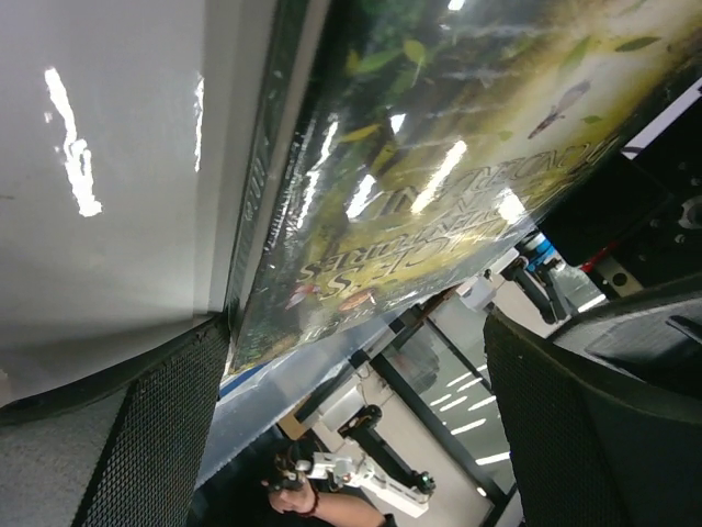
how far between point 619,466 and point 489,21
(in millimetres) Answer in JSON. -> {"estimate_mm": 73}
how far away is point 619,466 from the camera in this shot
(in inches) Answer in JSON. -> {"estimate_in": 2.7}
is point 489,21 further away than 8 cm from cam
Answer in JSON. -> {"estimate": false}
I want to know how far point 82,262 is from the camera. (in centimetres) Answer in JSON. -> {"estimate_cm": 7.4}
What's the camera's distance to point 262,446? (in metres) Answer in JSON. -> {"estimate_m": 1.071}
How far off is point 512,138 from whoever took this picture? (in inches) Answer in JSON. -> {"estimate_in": 4.2}
